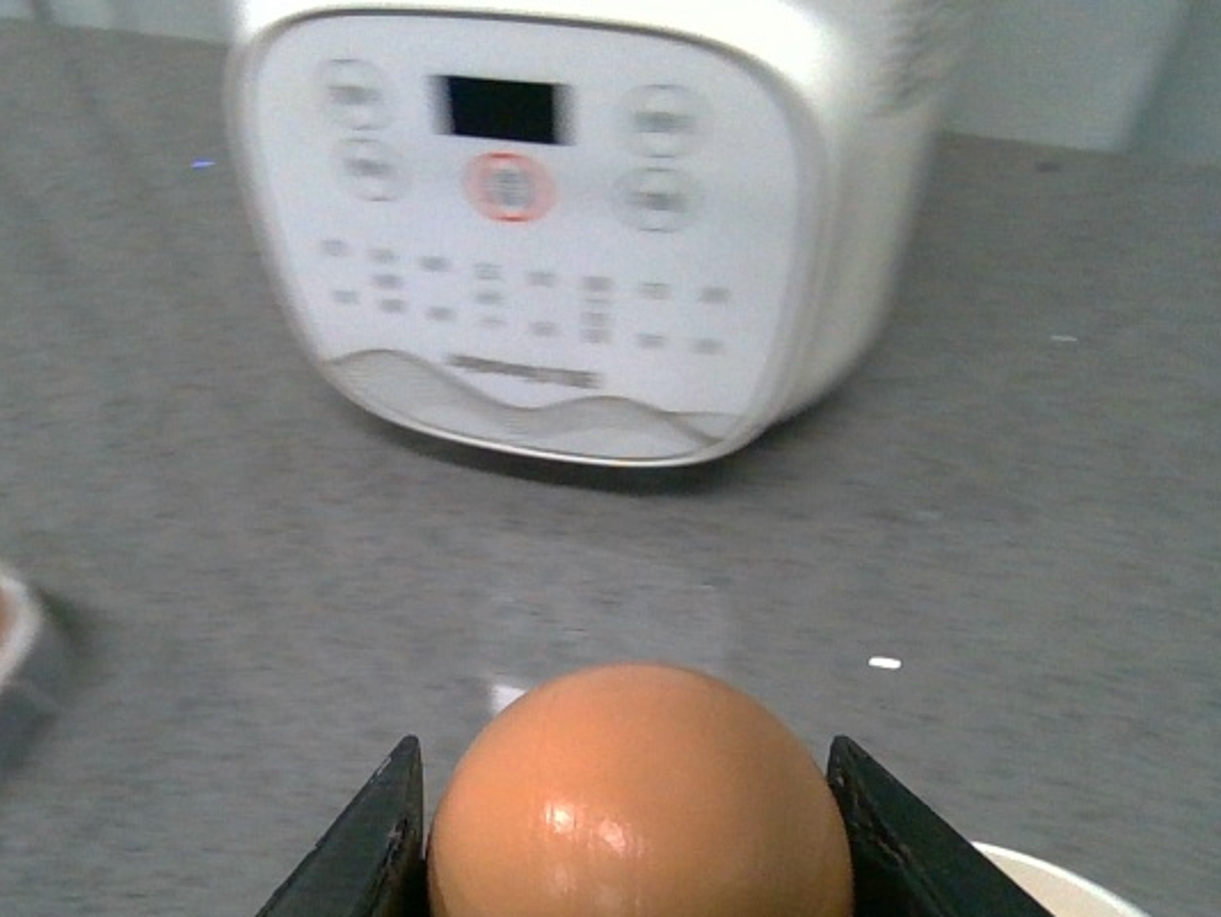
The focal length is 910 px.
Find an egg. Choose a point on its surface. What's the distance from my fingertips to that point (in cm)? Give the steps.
Where the fingertips would meet: at (602, 765), depth ~ 10.0 cm
Egg: at (643, 870), depth ~ 7.4 cm
Forward = object depth - fingertip depth = 7.4 - 10.0 = -2.6 cm
Right of the fingertips ~ 0.1 cm
Down from the fingertips ~ 0.3 cm
Total distance = sqrt(forward**2 + right**2 + down**2) = sqrt((-2.6)**2 + 0.1**2 + 0.3**2) = 2.6 cm
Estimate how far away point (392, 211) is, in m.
0.23
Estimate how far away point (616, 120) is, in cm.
19.2
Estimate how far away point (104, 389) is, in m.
0.35
